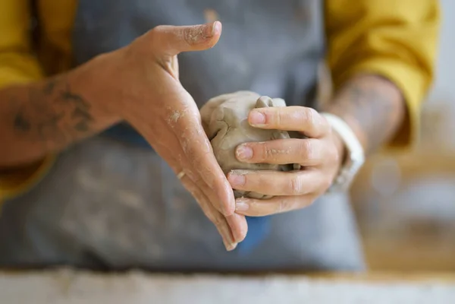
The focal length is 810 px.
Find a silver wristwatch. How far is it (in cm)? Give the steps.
Pixel: (350, 153)
Edge pixels: (342, 119), (348, 188)
Apparent size = √((348 − 342)² + (188 − 119)²) = 69 px
Physical size ≈ 6.0 cm
Distance from the camera = focal length × physical size ÷ apparent size = 810 × 6.0 ÷ 69 = 70.4 cm
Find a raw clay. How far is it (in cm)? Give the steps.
Pixel: (240, 131)
Edge pixels: (222, 95), (271, 197)
Apparent size = √((271 − 222)² + (197 − 95)²) = 113 px
Physical size ≈ 8.0 cm
Distance from the camera = focal length × physical size ÷ apparent size = 810 × 8.0 ÷ 113 = 57.3 cm
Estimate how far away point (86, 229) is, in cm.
84.8
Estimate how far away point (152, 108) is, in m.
0.61
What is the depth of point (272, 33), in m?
0.72
